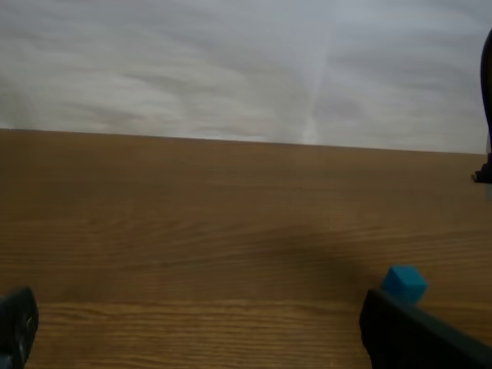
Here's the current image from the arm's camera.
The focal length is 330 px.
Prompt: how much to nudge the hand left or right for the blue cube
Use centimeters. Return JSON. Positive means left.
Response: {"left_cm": -19.1}

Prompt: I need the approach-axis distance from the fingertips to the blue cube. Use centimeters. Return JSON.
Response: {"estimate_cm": 18.7}

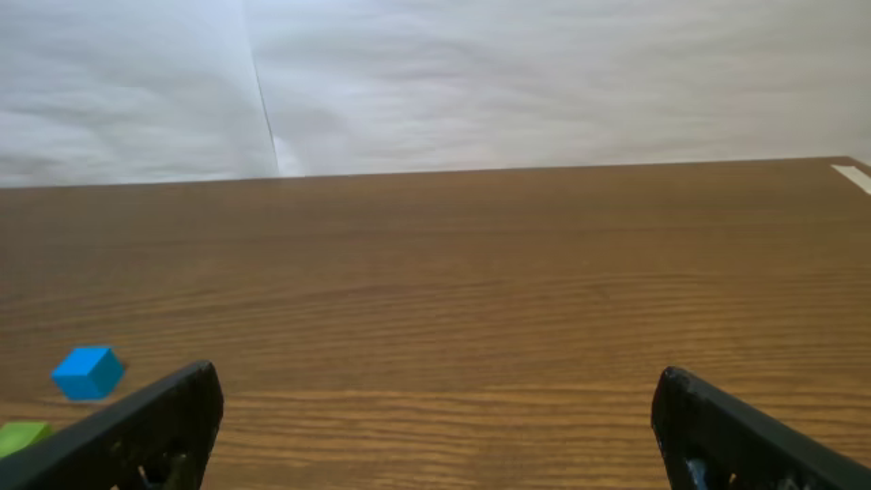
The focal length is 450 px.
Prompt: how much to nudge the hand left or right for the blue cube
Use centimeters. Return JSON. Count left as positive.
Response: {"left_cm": 24.5}

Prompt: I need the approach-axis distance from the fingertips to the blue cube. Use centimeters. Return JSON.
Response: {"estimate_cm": 15.3}

